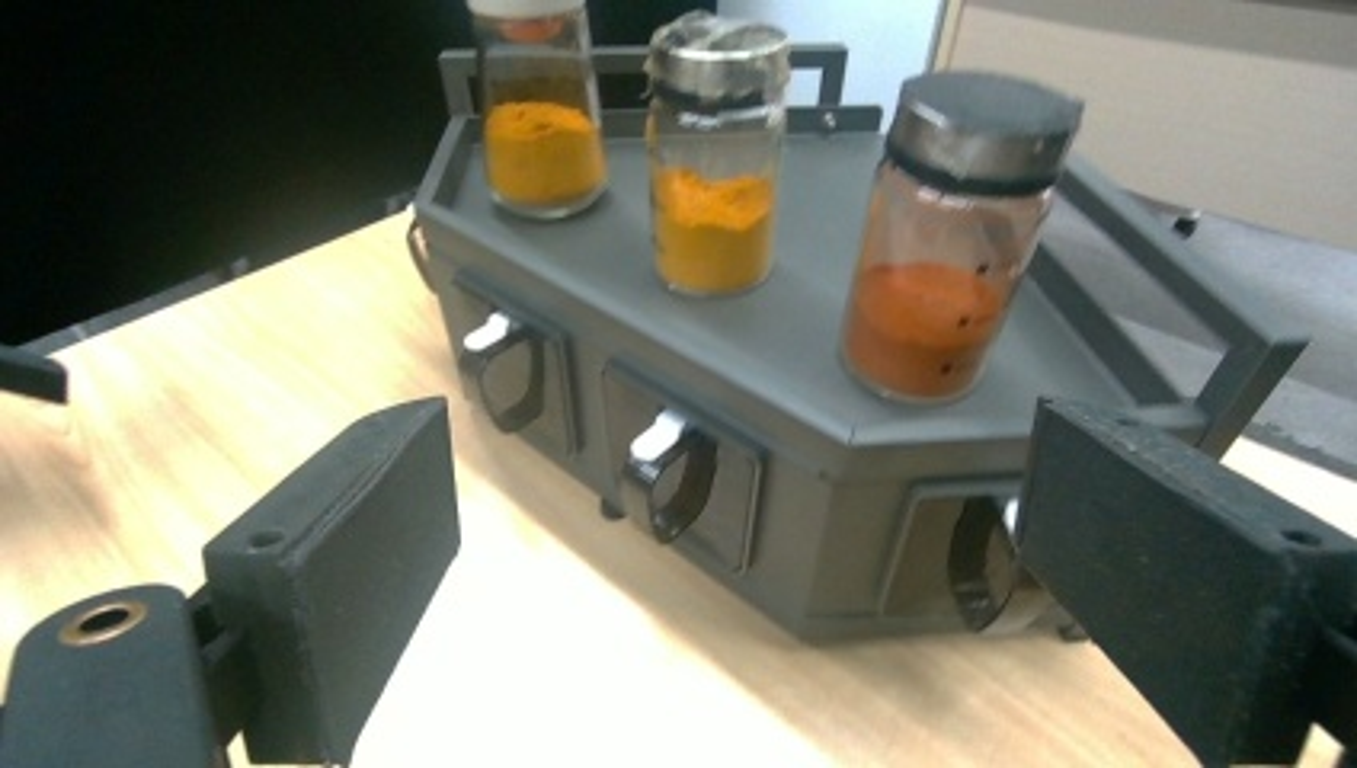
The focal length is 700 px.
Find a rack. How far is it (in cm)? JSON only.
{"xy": [801, 369], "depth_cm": 28.1}
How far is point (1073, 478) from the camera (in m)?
0.09
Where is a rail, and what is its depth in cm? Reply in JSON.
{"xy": [1195, 283], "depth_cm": 20.1}
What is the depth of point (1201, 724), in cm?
7.0
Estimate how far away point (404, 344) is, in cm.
48.6
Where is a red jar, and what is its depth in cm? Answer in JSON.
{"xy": [942, 254], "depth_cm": 22.9}
